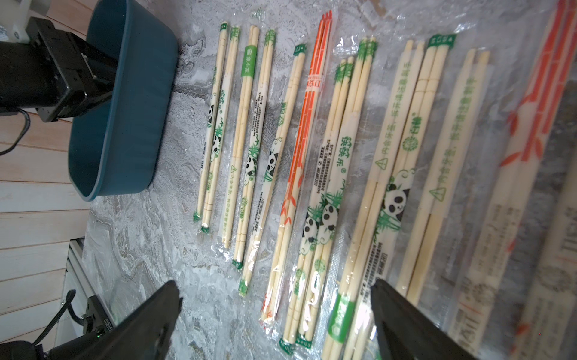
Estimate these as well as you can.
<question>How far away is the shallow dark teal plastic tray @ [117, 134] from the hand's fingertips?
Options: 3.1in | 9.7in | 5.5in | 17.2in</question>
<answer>9.7in</answer>
